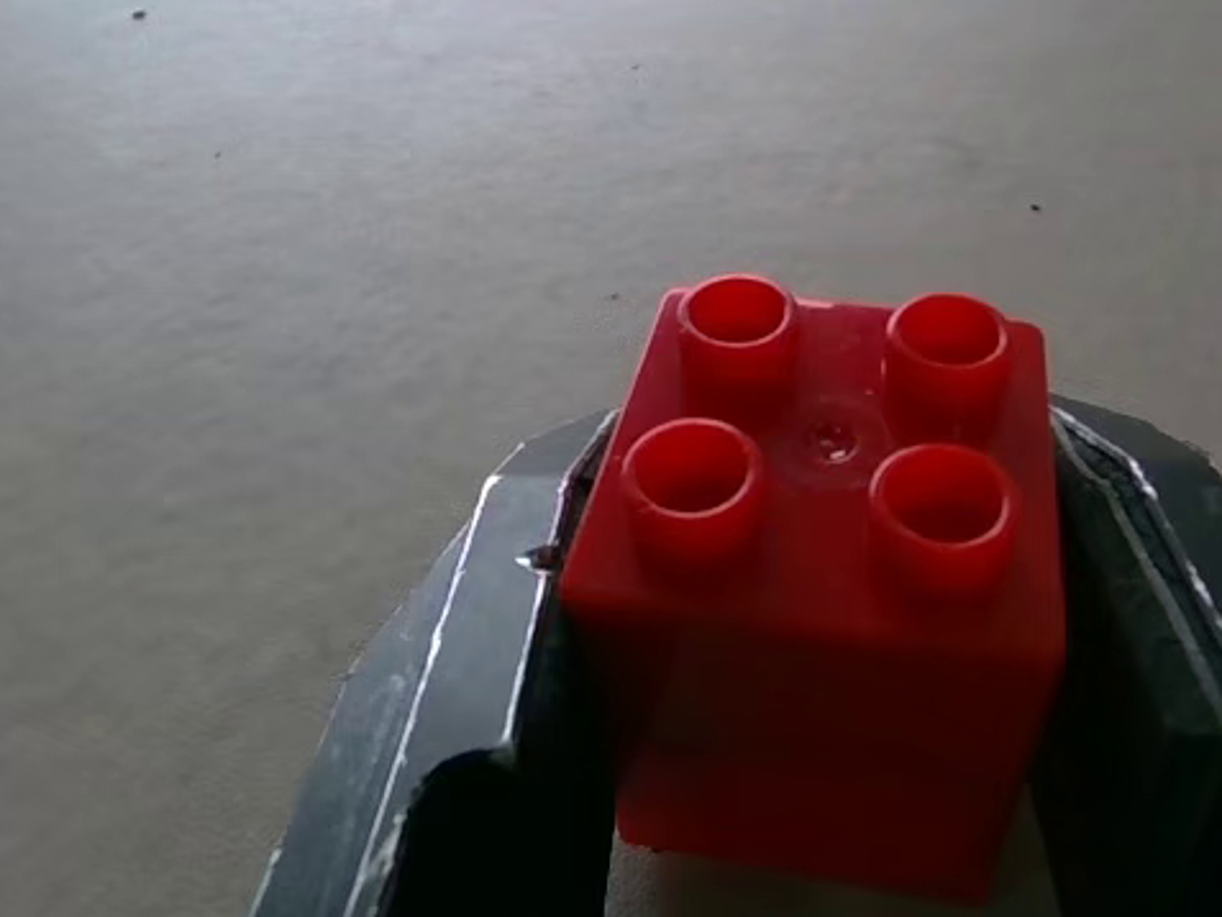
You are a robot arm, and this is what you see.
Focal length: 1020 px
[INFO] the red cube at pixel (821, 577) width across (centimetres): 3.2
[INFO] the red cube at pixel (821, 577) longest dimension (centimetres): 4.5
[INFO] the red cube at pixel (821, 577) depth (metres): 0.065
